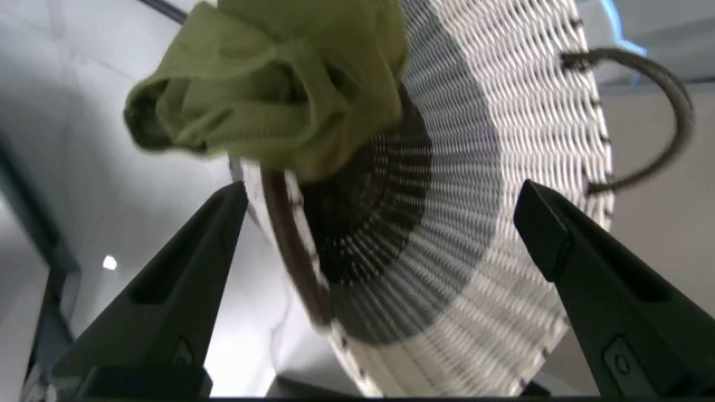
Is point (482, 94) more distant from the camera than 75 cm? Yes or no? no
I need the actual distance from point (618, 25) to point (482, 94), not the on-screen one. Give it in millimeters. 887 mm
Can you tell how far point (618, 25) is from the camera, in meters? 1.011 m
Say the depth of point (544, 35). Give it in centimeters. 34.5 cm
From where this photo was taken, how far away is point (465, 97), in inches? 18.9 in
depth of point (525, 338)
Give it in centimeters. 39.7 cm
